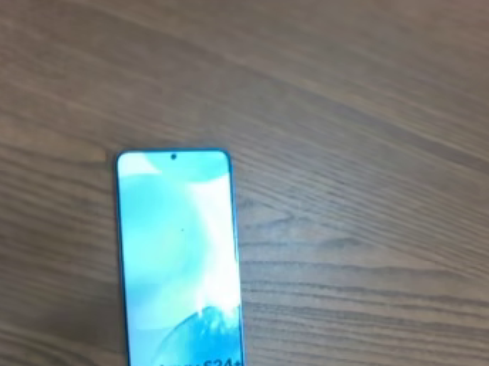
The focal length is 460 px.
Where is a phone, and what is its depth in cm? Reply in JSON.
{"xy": [175, 186], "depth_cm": 30.0}
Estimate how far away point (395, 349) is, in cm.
34.2
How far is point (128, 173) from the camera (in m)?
0.294
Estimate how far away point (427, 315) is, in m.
0.348
